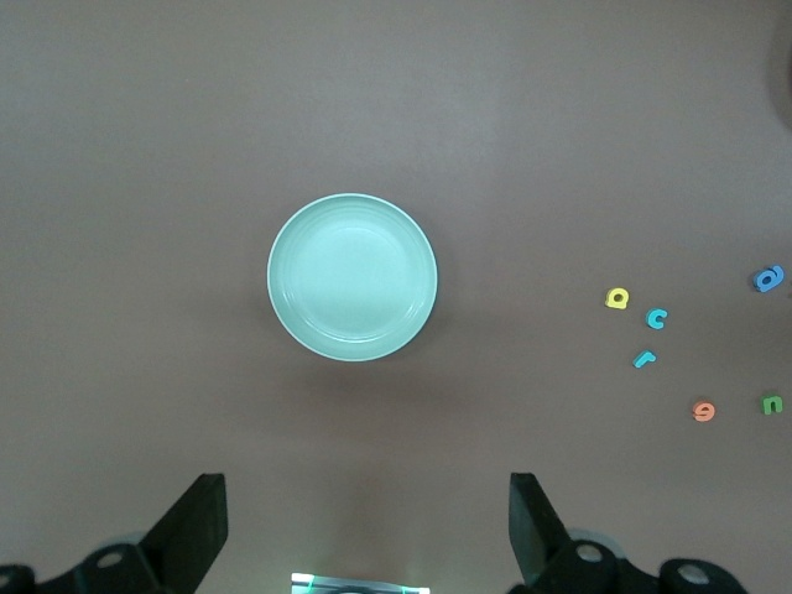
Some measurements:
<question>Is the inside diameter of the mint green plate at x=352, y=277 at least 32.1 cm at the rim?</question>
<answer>No.</answer>
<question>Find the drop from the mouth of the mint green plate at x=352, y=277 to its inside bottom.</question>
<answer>2.1 cm.</answer>
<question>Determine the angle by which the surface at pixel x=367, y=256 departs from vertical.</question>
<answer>89 deg.</answer>
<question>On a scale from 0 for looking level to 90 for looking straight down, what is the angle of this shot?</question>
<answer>78 deg.</answer>
